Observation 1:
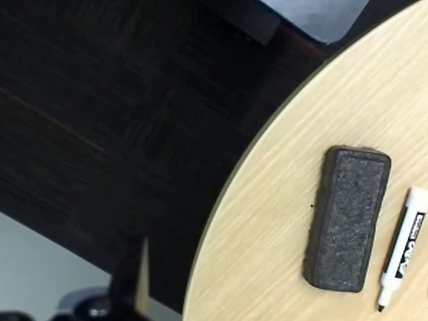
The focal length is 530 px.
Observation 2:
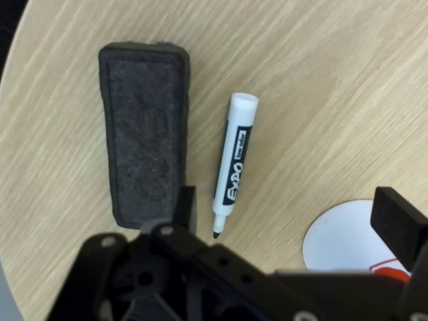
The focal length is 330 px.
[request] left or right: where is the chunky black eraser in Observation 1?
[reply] Right
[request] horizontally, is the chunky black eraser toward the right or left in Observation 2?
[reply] Left
